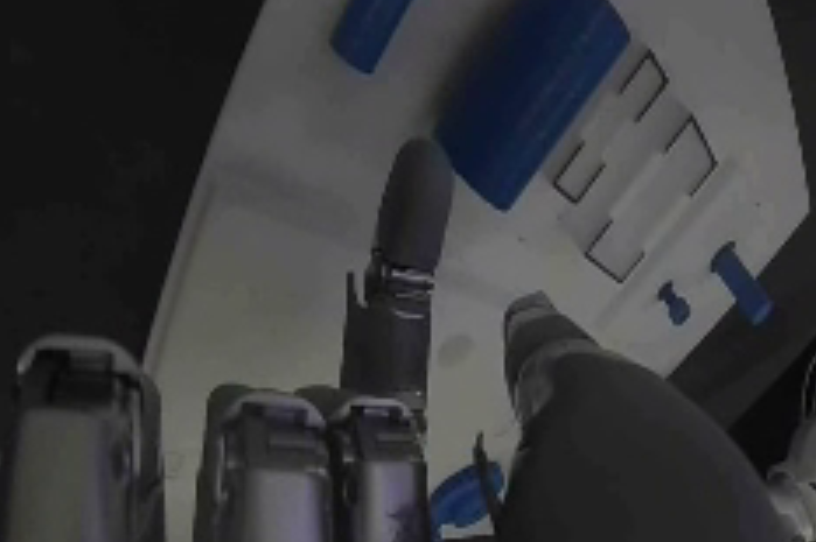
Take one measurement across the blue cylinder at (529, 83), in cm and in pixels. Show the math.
Real size ≈ 3.1 cm
Opposite edges: (483, 51), (575, 115)
Size in pixels = √((575 − 483)² + (115 − 51)²) = 112 px
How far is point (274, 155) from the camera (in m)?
0.138
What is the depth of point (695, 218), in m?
0.234
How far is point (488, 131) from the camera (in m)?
0.130
